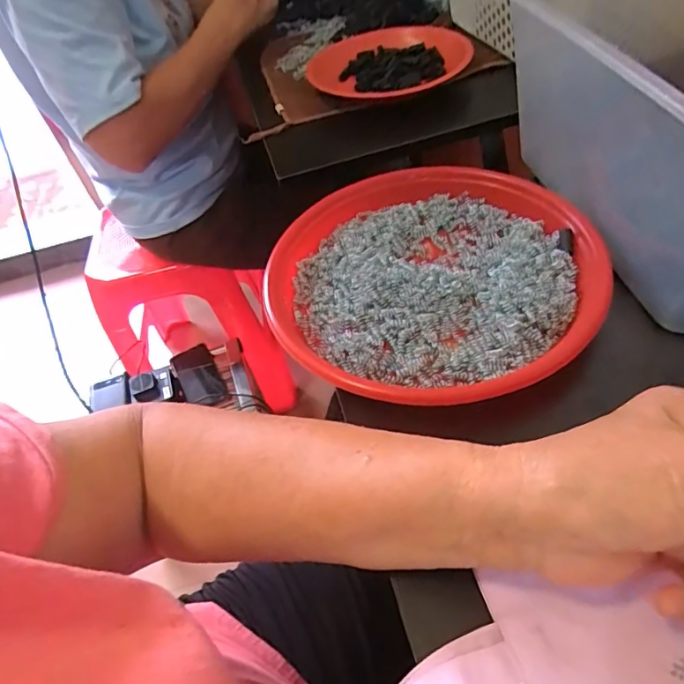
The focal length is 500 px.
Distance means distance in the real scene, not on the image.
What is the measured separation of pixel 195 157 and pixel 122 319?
38.2cm

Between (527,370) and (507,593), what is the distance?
0.399 ft

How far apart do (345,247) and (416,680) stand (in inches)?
11.68

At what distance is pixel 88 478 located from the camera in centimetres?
24.8

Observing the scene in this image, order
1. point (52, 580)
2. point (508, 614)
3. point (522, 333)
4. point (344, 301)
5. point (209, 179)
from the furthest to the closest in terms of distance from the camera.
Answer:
point (209, 179), point (344, 301), point (522, 333), point (508, 614), point (52, 580)

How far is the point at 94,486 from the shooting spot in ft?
0.823

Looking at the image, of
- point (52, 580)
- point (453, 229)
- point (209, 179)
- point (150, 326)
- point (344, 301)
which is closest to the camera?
point (52, 580)

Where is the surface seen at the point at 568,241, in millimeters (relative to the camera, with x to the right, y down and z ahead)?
(167, -75, 369)

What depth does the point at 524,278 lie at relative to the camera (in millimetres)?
354

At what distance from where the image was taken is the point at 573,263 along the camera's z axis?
36.3 cm

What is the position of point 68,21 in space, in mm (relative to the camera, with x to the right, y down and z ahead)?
(-292, -341, 531)

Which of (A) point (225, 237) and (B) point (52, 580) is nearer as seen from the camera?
(B) point (52, 580)

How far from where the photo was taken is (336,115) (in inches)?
23.60

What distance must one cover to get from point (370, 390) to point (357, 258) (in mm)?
132

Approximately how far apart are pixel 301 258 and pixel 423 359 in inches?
5.52

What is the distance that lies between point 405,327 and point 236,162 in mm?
626

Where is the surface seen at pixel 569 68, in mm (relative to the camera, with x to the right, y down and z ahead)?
(187, -225, 410)

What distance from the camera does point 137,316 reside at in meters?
1.053

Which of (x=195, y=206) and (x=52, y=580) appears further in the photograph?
(x=195, y=206)

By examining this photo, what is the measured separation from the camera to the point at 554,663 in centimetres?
21.6

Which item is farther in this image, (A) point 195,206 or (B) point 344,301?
(A) point 195,206

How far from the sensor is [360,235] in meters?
0.415

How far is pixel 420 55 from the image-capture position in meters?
0.640
